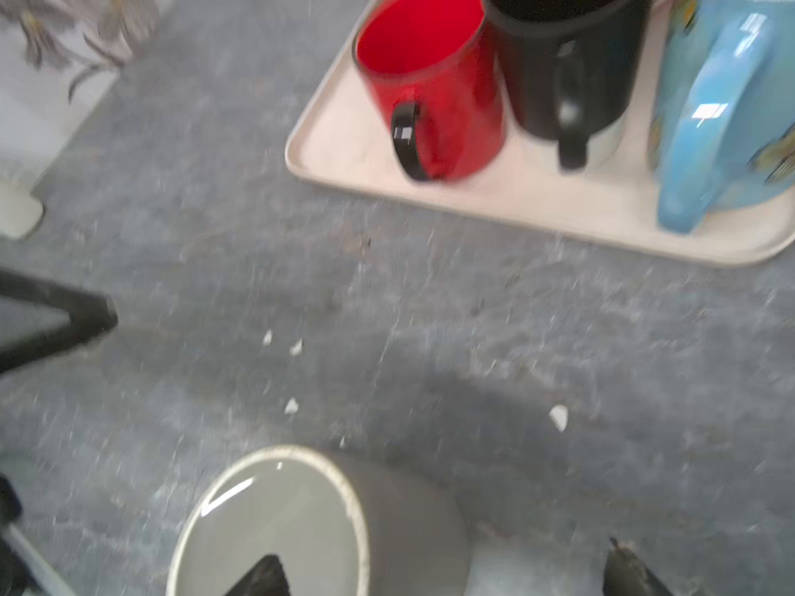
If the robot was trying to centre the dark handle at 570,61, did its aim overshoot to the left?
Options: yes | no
yes
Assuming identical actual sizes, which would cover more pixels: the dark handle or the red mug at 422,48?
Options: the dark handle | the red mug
the dark handle
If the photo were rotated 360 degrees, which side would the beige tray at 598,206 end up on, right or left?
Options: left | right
right
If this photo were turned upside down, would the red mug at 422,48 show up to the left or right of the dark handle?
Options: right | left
right
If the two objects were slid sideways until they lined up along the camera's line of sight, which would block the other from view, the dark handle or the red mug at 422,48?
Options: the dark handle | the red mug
the dark handle
